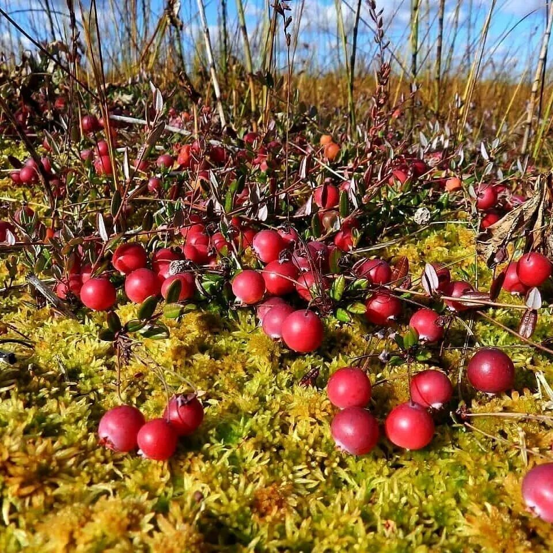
quick q: the red cranberry near (355, 430) under 12 centimeters from the cam? True or false?
Answer:
False.
What is the distance between the cranberry near (409, 426) and the red cranberry near (355, 430), measured point to point? Give it in centimetres.
Answer:
1.4 centimeters.
what depth is the ripe red berry near (120, 428) at
Give it in centimetres.
Answer:
17.5 centimeters.
